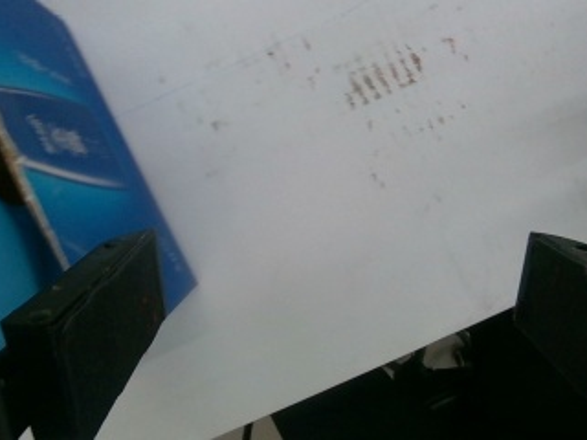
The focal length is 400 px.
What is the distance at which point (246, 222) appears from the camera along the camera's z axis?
1.189 feet

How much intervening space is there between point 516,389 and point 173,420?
1.552 ft

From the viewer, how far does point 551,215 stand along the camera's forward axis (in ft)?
1.233

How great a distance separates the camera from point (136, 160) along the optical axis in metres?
0.352

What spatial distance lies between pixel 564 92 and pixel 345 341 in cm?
31.3

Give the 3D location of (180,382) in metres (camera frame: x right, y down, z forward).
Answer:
(-0.106, 0.152, 0.374)

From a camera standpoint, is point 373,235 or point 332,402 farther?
point 332,402

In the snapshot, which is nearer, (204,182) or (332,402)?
(204,182)

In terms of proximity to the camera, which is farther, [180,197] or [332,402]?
[332,402]

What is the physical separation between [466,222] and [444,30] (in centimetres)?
17.6

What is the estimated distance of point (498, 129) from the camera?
36.6 cm

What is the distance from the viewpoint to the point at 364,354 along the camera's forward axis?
1.243 ft

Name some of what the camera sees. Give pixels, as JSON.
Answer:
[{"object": "carton", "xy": [76, 156]}]

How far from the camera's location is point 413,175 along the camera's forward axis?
1.197 ft

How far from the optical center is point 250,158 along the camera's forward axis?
357 millimetres

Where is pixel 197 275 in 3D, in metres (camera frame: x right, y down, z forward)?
(-0.088, 0.051, 0.366)

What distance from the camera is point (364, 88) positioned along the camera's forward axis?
35.5 cm

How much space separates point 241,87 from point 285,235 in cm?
13.8
